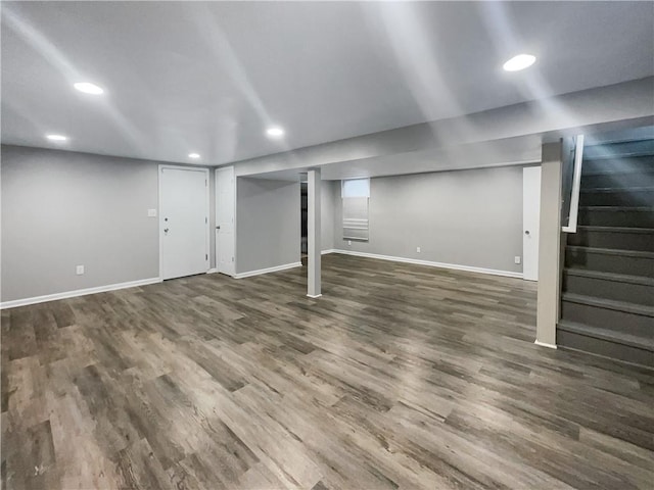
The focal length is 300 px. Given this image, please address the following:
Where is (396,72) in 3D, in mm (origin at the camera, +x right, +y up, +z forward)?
(474, 1167, 2012)

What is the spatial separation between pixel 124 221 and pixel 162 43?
177 inches

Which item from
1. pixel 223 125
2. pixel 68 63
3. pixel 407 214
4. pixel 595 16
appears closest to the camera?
pixel 595 16

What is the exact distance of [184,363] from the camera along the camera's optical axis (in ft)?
8.80

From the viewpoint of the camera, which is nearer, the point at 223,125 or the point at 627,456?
the point at 627,456

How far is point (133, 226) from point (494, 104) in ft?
18.7

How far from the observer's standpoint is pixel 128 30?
1530 mm

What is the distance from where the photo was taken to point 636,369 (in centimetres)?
252

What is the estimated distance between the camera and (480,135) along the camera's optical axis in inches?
109

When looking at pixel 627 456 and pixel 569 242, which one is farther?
pixel 569 242

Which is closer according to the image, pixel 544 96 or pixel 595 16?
pixel 595 16

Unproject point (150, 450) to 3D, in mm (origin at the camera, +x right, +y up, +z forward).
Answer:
(-1013, -1183, 1705)

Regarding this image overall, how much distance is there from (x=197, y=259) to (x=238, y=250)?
98 cm

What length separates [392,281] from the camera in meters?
5.63

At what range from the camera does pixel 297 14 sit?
4.63ft

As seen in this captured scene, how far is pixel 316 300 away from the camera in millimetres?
4512

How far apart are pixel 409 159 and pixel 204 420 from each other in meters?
3.71

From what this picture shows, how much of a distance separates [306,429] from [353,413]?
34cm

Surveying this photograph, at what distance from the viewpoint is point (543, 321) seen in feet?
9.73

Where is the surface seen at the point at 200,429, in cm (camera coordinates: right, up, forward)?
(-80, -117, 188)

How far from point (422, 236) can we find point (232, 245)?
4.34 m

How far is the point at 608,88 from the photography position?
2174 mm

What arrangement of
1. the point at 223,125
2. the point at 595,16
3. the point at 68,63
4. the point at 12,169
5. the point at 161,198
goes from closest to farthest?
the point at 595,16
the point at 68,63
the point at 223,125
the point at 12,169
the point at 161,198
